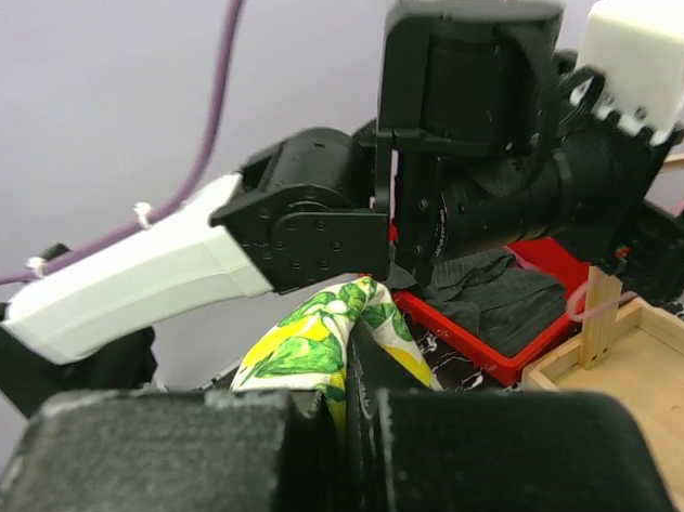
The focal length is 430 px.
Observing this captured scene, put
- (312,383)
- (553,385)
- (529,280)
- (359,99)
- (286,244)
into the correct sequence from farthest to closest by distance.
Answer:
(359,99), (529,280), (553,385), (286,244), (312,383)

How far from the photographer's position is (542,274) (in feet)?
2.359

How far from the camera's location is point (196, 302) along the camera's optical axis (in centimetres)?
24.7

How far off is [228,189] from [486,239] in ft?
0.447

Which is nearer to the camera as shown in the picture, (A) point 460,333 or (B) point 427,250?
(B) point 427,250

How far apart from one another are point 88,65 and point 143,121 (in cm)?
9.6

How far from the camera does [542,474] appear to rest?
0.030m

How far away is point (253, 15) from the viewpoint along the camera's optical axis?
0.663 metres

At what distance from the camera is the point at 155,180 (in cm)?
68.1

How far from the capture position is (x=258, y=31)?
0.676 meters

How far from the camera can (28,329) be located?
0.265 meters

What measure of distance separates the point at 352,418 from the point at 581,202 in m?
0.195

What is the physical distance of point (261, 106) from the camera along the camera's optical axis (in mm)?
724

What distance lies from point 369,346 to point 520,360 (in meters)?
0.557

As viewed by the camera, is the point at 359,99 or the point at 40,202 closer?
the point at 40,202

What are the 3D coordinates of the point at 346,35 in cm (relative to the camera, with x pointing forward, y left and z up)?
(76.3, -0.8, 39.7)

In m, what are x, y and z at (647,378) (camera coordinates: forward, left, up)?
(0.596, -0.440, -0.176)

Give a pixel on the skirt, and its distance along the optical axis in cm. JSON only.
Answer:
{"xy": [310, 344], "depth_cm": 10.3}
